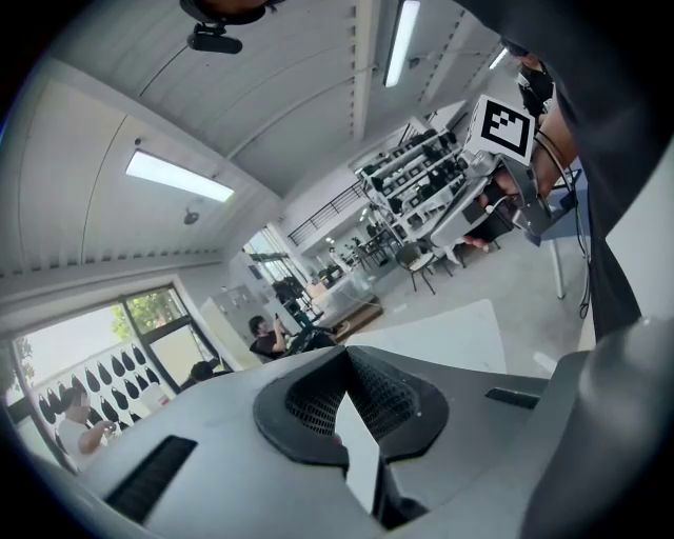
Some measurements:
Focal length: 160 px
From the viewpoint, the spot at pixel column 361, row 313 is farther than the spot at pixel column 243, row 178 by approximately 1.03 metres.
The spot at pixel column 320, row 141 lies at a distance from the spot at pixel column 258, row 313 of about 3.15 metres.
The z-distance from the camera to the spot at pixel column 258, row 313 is 2.60 metres.
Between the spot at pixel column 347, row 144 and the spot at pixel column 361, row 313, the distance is 3.19 metres.
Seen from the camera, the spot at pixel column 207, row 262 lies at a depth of 2.57 metres.
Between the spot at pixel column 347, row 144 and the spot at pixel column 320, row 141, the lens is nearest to the spot at pixel column 320, row 141.
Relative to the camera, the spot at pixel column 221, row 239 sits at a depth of 2.73 metres.
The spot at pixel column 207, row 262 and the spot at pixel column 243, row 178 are 1.92 metres apart.
